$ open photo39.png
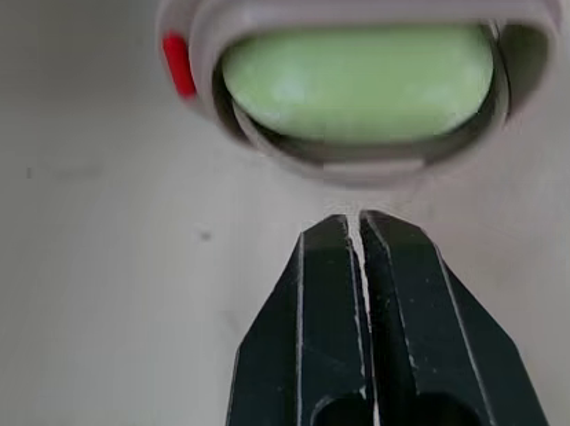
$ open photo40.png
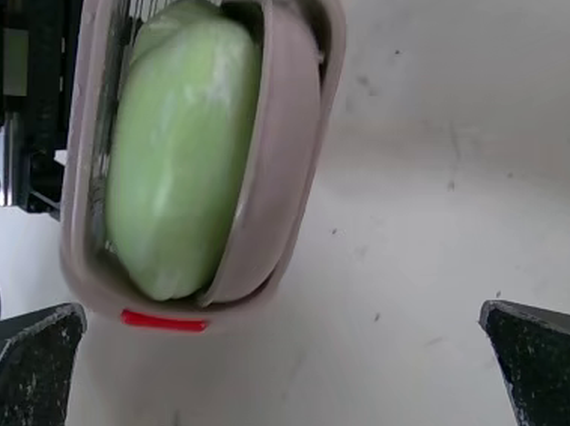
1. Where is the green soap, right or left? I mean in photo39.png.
right
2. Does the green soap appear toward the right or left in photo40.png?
left
